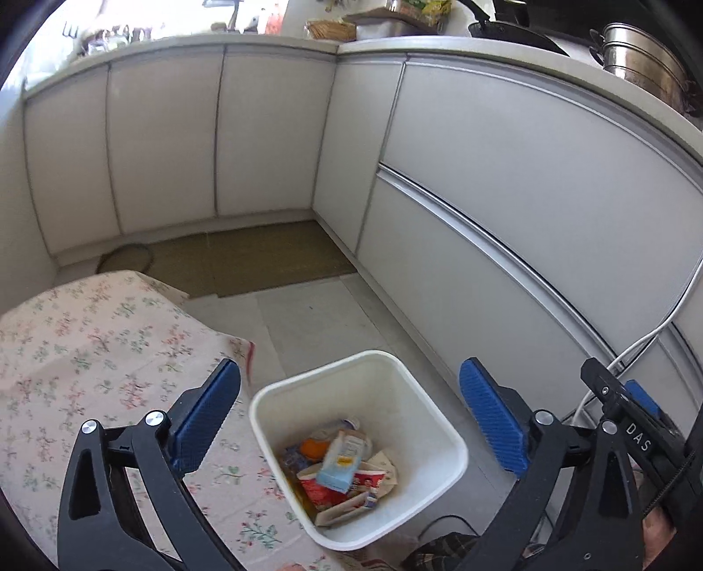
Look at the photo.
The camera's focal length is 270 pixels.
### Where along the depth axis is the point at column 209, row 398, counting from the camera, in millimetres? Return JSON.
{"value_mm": 79}

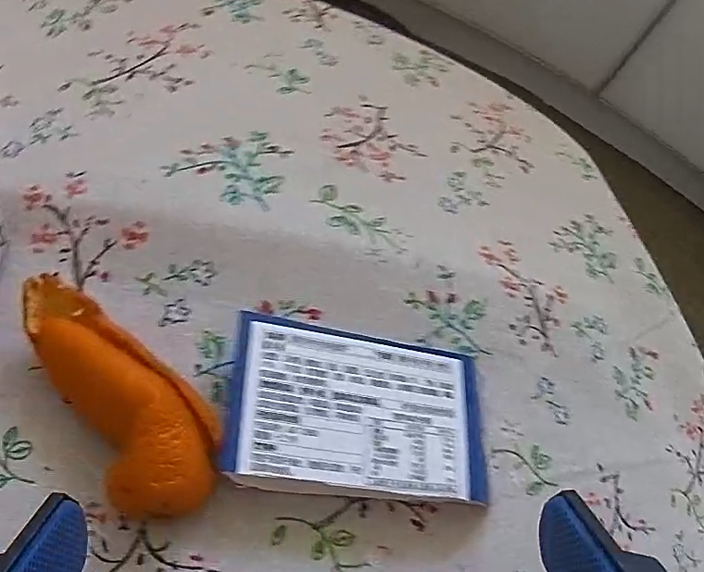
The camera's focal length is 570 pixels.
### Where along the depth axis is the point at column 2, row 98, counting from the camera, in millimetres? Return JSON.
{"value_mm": 220}

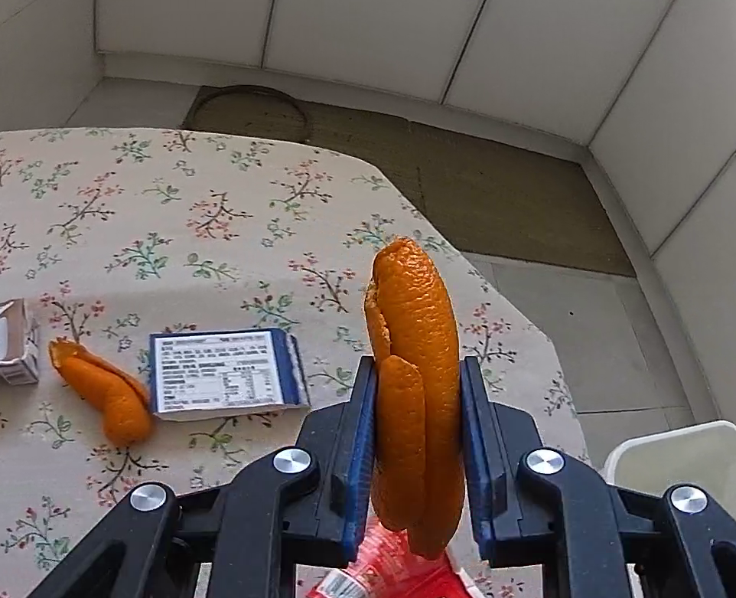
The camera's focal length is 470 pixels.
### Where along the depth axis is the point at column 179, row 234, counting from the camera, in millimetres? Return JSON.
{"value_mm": 359}

